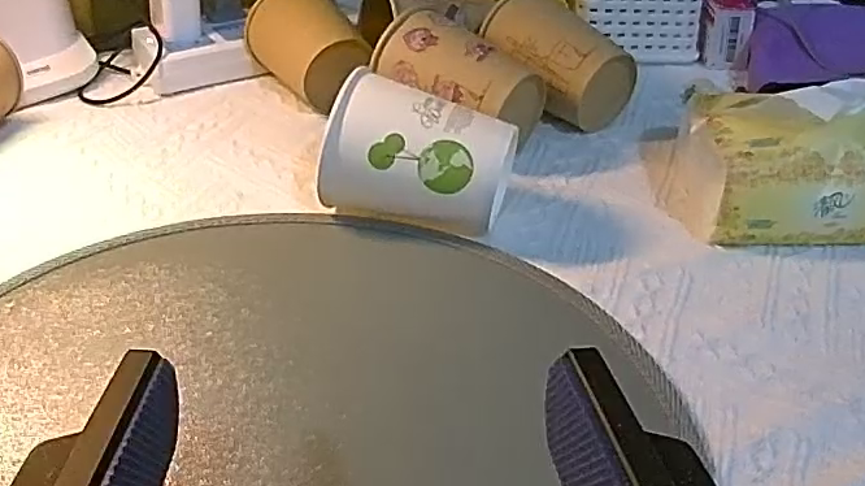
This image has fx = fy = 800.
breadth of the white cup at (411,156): 58 mm.
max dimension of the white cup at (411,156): 84 mm.
